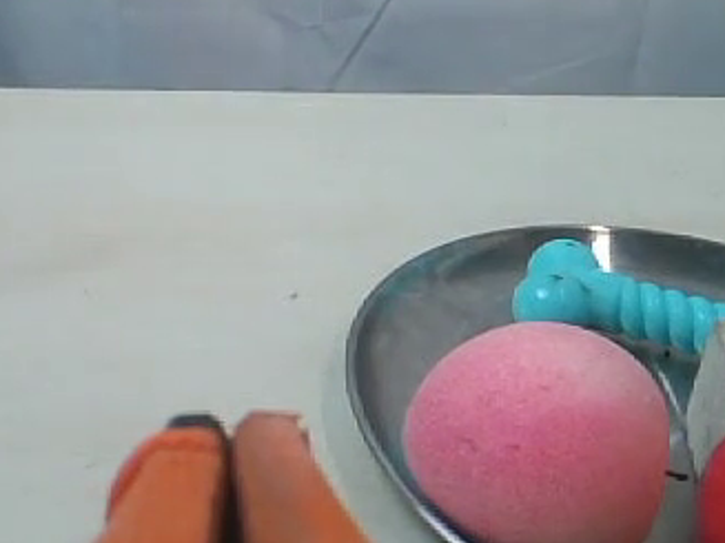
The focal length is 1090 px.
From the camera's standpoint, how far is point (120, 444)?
15.77 inches

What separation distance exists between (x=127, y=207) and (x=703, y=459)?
0.294 metres

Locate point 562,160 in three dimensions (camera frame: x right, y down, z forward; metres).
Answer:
(0.115, -0.065, 0.654)

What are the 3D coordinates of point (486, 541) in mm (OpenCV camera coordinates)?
(37, 84, 355)

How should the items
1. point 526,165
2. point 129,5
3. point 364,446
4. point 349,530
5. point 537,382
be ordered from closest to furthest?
point 349,530 → point 537,382 → point 364,446 → point 526,165 → point 129,5

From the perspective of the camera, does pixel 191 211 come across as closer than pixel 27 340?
No

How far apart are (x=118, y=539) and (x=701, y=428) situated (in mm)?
369

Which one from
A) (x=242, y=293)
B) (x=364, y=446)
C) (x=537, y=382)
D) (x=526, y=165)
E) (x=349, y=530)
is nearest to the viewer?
(x=349, y=530)

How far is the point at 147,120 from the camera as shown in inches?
25.57

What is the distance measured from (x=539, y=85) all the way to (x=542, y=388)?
583mm

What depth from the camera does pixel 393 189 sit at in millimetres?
599

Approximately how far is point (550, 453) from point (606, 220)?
277 mm

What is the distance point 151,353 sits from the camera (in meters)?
0.449

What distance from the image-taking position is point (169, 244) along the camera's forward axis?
1.723 feet

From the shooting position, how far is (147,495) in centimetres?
9.5

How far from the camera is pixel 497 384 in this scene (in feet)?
1.164

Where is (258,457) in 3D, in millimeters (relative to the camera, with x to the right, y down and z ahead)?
(-10, 18, 104)

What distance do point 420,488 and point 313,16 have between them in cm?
53.2

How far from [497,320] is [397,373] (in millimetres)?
67

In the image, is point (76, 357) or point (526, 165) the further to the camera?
point (526, 165)

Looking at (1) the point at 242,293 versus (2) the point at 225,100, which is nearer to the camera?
(1) the point at 242,293

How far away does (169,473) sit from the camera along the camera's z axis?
0.326ft

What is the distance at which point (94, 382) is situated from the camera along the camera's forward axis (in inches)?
16.93
